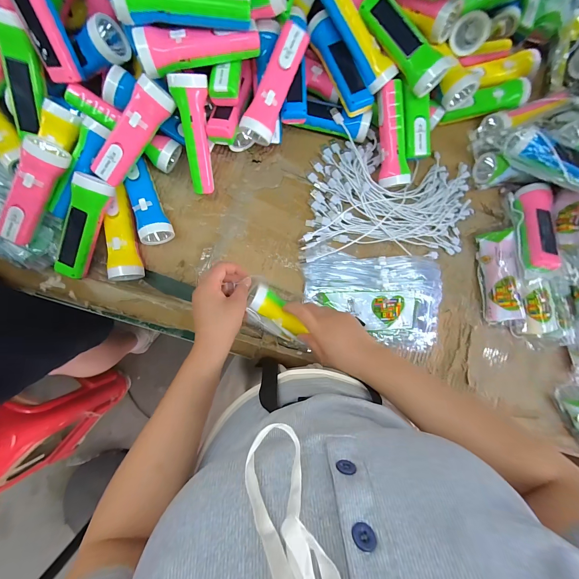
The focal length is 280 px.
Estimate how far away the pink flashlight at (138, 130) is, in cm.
40.2
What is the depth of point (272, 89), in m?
0.398
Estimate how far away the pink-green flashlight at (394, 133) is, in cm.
46.4
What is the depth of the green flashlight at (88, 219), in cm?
42.7
